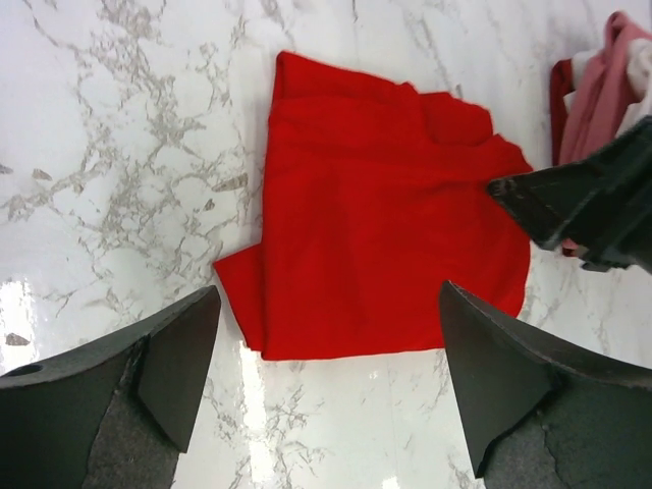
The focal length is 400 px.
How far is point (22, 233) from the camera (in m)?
0.213
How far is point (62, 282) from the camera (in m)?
0.221
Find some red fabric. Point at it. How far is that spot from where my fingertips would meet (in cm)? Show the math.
Where the fingertips would meet: at (327, 296), depth ≈ 14.9 cm
Red fabric: at (379, 213), depth ≈ 30.1 cm
Forward = object depth - fingertip depth = 30.1 - 14.9 = 15.2 cm
Right of the fingertips ≈ 3.7 cm
Down from the fingertips ≈ -4.3 cm
Straight-line distance = √(forward² + right² + down²) = √(15.2² + 3.7² + (-4.3)²) = 16.2 cm
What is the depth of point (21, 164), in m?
0.214
